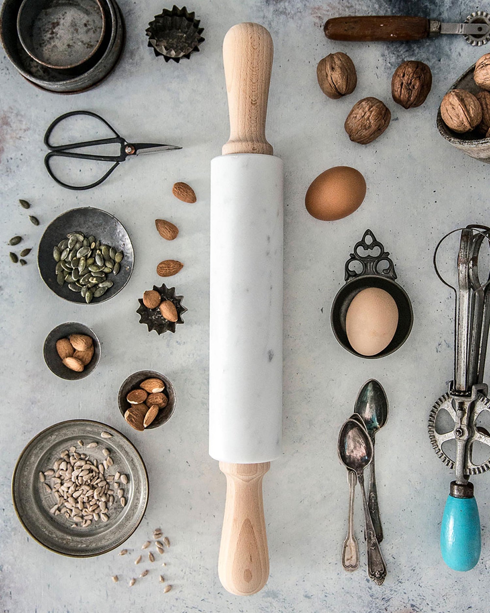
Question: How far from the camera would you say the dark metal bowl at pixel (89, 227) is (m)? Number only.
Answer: 0.703

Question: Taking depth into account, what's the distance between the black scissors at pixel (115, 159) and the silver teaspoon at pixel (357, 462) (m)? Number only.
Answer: 0.323

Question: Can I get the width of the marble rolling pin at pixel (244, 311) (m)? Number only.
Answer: 0.050

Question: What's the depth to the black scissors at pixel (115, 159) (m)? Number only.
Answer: 0.699

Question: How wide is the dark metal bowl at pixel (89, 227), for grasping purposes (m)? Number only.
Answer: 0.079

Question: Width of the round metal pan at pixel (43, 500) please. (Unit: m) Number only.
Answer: 0.114

